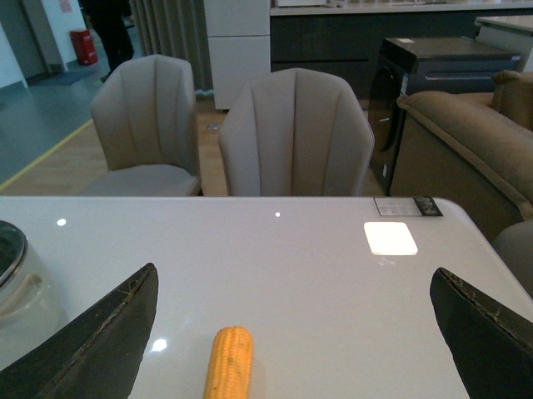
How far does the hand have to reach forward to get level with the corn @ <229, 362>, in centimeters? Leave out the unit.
15.6
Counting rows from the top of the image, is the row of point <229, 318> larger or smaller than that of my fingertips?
larger
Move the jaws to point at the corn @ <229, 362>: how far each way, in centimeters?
left 5.0; down 27.2
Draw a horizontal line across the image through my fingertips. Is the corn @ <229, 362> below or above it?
below
